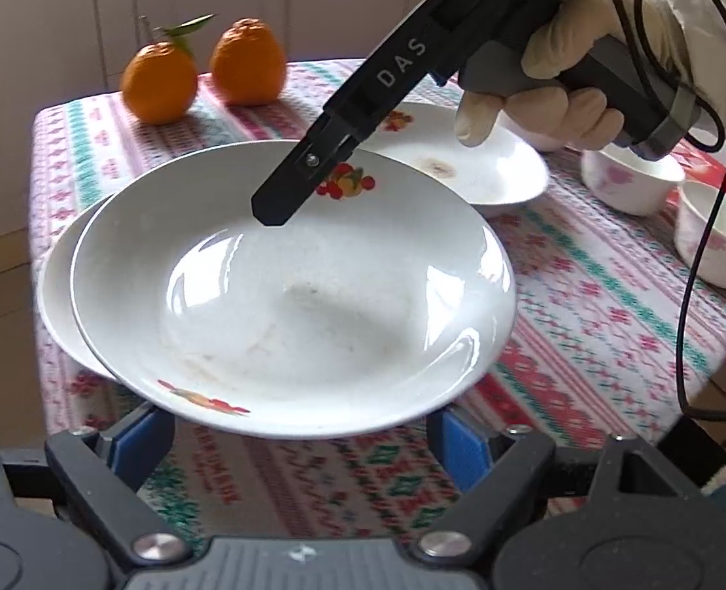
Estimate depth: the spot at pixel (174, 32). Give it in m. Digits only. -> 0.398
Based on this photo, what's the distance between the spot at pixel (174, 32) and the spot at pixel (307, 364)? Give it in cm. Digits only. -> 38.9
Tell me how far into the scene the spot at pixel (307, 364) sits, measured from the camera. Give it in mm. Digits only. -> 179
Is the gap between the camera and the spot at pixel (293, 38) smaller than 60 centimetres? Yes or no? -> No
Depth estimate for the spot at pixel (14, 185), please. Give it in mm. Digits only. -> 916
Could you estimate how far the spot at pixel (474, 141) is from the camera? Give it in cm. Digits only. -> 21.5
